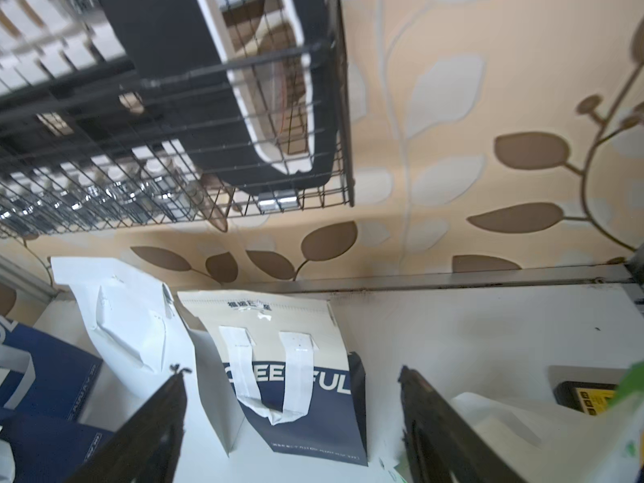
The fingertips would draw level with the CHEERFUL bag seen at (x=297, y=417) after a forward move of 106 millimeters.
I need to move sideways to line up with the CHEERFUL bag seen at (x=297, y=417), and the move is 7 millimeters to the right.
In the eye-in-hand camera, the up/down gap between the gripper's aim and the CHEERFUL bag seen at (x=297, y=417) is 187 millimeters down.
